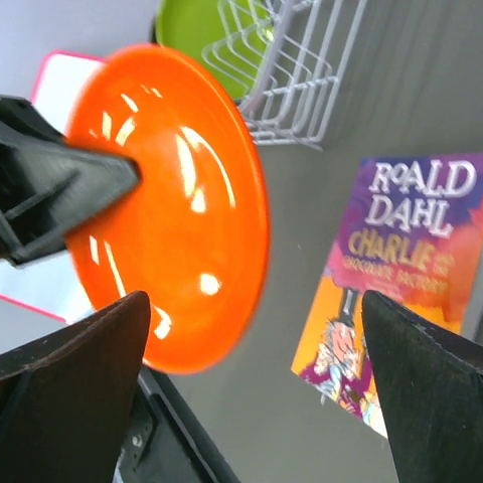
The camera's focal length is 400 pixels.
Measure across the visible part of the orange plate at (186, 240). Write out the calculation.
Actual span ≈ 13.6 cm
Edge pixels: (166, 370), (169, 49)
Span in pixels = √((169 - 166)² + (370 - 49)²) = 321 px
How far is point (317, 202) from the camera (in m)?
0.39
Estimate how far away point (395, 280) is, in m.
0.28
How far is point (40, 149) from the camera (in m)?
0.20
